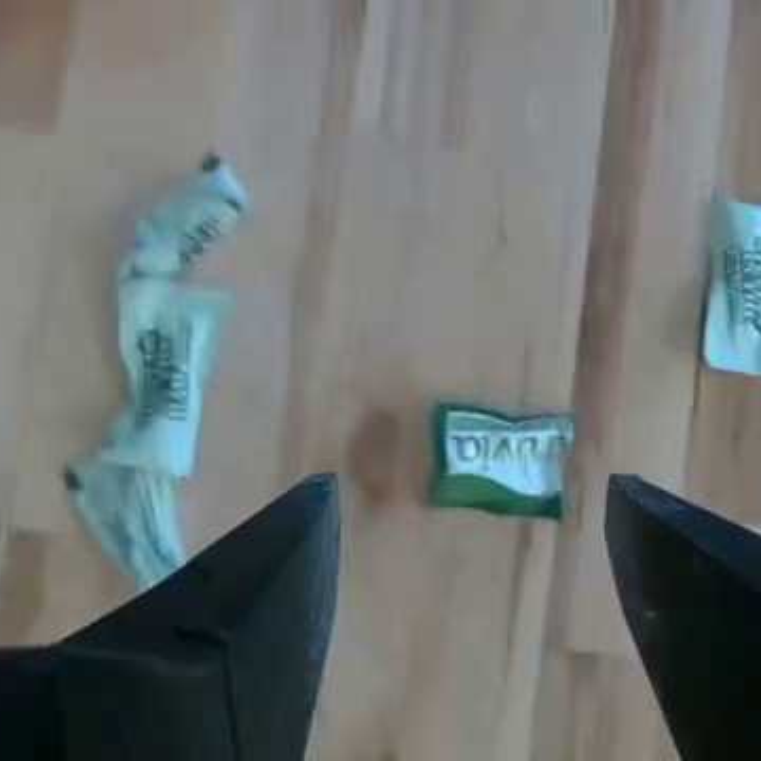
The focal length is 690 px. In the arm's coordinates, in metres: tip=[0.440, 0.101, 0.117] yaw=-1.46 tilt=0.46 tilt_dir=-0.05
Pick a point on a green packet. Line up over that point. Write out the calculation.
Green packet: pixel (502, 451)
Spot straight below the gripper: (418, 471)
Offset right in the picture ≈ 0.028 m
Offset up in the picture ≈ 0.006 m
Picture right, in the arm's axes = (cos(yaw), sin(yaw)) = (cos(-1.46), sin(-1.46)) = (0.111, -0.994)
Picture up, in the arm's axes = (-sin(yaw), cos(yaw)) = (0.994, 0.111)
Move = offset right × picture right + offset up × picture up = 0.028 × (0.111, -0.994) + 0.006 × (0.994, 0.111) = (0.009, -0.027) m
Goal = tip + move = (0.440, 0.101) + (0.009, -0.027) = (0.449, 0.074) m
Length of the move = √(0.009² + (-0.027)²) = 0.028 m
Already lined up (within 0.02 m)? 0.028 ≥ 0.02, so no
